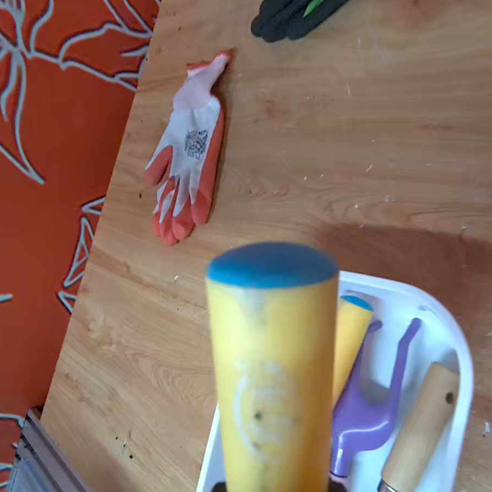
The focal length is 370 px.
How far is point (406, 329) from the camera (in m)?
0.267
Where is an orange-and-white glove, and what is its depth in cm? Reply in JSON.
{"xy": [185, 159], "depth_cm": 43.9}
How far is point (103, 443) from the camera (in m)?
0.460
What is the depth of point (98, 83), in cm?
55.5
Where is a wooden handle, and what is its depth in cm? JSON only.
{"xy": [436, 405], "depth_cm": 23.1}
